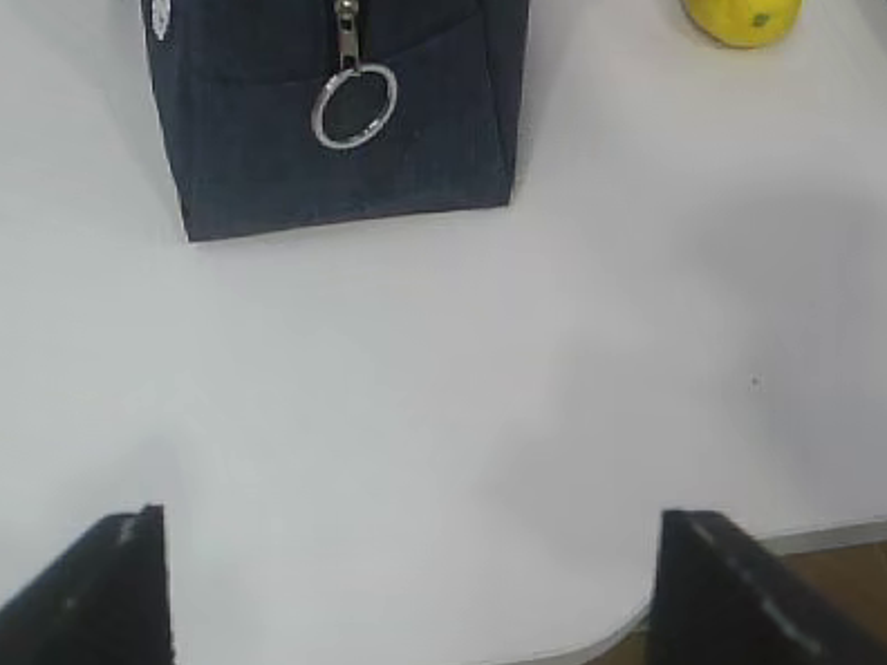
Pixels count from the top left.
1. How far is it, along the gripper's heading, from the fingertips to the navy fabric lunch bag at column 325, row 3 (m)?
~0.267 metres
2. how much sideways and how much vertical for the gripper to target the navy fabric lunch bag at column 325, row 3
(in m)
0.025 metres to the left, 0.035 metres up
